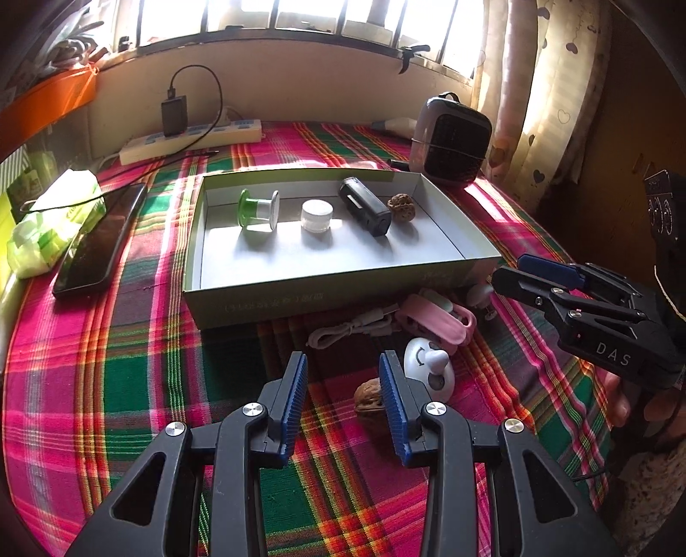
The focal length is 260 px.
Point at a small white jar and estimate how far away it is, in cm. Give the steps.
Pixel: (316, 215)
Opposite edges: (301, 214), (331, 218)
Size in pixels = sqrt((331 - 301)**2 + (218 - 214)**2) = 30 px
Physical size ~ 2.6 cm
Depth = focal length * physical size / size in pixels = 260 * 2.6 / 30 = 22.5 cm
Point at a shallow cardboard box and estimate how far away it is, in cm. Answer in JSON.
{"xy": [300, 300], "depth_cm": 15.4}
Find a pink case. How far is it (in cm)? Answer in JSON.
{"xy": [435, 321], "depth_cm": 15.7}
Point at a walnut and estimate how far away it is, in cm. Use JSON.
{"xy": [402, 207], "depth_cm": 23.9}
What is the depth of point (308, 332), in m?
0.16
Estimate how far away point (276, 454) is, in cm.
6.4
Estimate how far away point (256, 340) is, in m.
0.15
